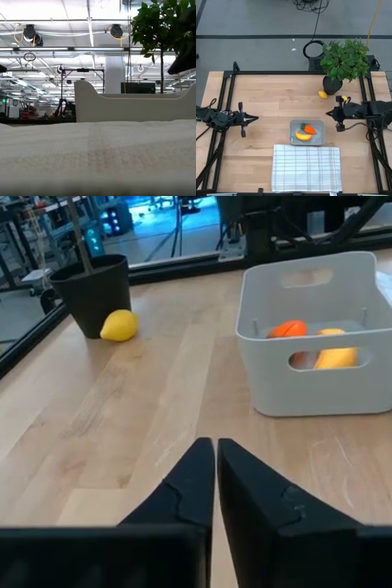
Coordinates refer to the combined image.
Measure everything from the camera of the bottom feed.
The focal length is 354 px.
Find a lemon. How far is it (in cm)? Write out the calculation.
Pixel: (119, 326)
Edge pixels: (103, 325), (136, 325)
Size in pixels = 136 − 103 = 33 px
Physical size ≈ 4.6 cm
Distance from the camera = focal length × physical size ÷ size in pixels = 354 × 4.6 ÷ 33 = 49.3 cm
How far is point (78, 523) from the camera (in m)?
0.263
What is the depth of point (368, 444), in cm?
26.9
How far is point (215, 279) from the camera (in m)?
0.676
